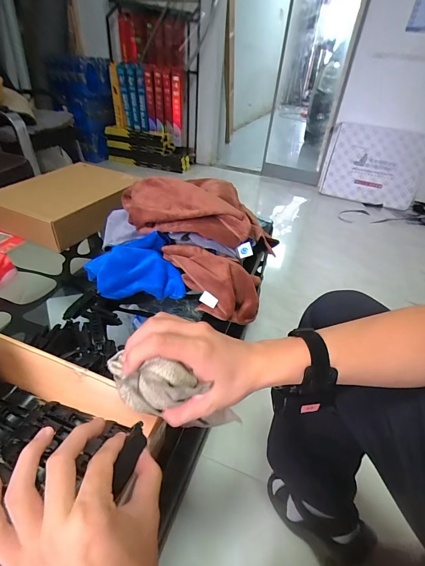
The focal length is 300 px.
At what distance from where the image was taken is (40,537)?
0.190 m

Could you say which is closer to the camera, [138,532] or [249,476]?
[138,532]

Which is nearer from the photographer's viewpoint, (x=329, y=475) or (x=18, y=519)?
(x=18, y=519)

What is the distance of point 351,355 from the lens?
33.9 centimetres

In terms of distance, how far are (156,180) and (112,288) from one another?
0.239m

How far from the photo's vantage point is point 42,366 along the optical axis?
1.274 ft

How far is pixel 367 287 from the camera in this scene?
1748 millimetres

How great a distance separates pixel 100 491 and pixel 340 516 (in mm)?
562

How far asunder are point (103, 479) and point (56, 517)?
33 mm

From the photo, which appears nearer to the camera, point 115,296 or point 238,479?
point 115,296

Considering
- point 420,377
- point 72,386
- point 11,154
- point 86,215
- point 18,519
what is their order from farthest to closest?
point 11,154
point 86,215
point 72,386
point 420,377
point 18,519

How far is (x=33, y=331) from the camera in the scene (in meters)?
0.562

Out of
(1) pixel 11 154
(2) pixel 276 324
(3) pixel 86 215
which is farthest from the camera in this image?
(1) pixel 11 154

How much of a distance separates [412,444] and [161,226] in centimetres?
52.7

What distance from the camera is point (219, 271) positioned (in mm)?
593

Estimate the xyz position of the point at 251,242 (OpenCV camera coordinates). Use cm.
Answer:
(9.0, -9.4, 69.6)

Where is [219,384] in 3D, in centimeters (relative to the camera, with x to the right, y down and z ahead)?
(0.7, 9.5, 28.3)

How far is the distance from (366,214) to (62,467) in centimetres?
261.5

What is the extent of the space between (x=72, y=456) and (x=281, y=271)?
151.3 cm

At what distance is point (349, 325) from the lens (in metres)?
0.358

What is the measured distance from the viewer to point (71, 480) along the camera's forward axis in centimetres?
21.3

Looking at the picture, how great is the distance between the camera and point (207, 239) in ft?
2.083

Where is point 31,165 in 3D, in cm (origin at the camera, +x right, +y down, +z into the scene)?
(-91.4, -59.3, 153.1)
